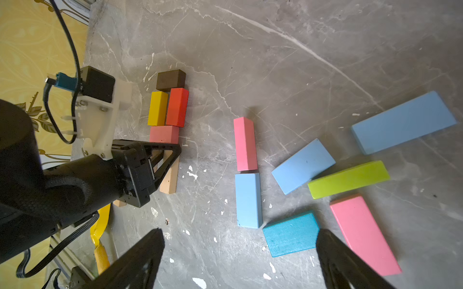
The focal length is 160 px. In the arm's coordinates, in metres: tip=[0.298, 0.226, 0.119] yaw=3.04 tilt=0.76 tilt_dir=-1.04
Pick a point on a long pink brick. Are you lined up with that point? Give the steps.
Long pink brick: at (245, 140)
Spot straight below the gripper: (284, 203)
Offset right in the picture ≈ -0.036 m
Offset up in the picture ≈ 0.069 m
Picture right, in the arm's axes = (cos(yaw), sin(yaw)) = (cos(3.04), sin(3.04)) = (-0.995, 0.101)
Picture up, in the arm's axes = (-sin(yaw), cos(yaw)) = (-0.101, -0.995)
Move = offset right · picture right + offset up · picture up = -0.036 · (-0.995, 0.101) + 0.069 · (-0.101, -0.995) = (0.029, -0.072) m
Goal = tip + move = (0.298, 0.226) + (0.029, -0.072) = (0.327, 0.154) m
Distance to move = √(0.029² + (-0.072)²) = 0.078 m
Lined up (within 0.02 m)? 0.078 ≥ 0.02, so no
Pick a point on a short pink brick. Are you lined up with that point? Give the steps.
Short pink brick: at (163, 134)
Spot straight below the gripper: (284, 203)
Offset right in the picture ≈ -0.200 m
Offset up in the picture ≈ 0.092 m
Picture right, in the arm's axes = (cos(yaw), sin(yaw)) = (cos(3.04), sin(3.04)) = (-0.995, 0.101)
Picture up, in the arm's axes = (-sin(yaw), cos(yaw)) = (-0.101, -0.995)
Move = offset right · picture right + offset up · picture up = -0.200 · (-0.995, 0.101) + 0.092 · (-0.101, -0.995) = (0.190, -0.112) m
Goal = tip + move = (0.298, 0.226) + (0.190, -0.112) = (0.488, 0.114) m
Distance to move = √(0.190² + (-0.112)²) = 0.221 m
Lined up (within 0.02 m)? 0.221 ≥ 0.02, so no
